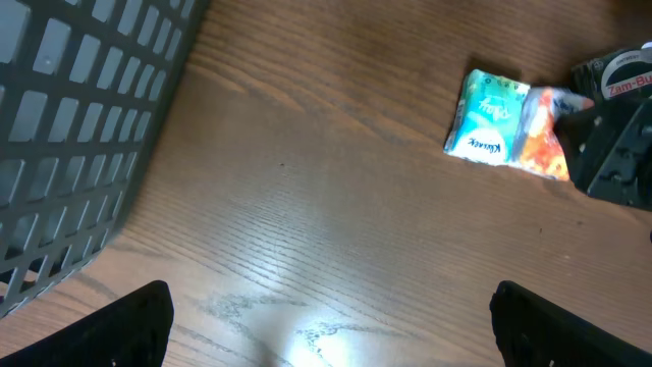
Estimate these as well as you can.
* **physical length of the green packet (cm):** 7.5
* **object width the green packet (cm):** 5.2
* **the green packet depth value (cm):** 28.3
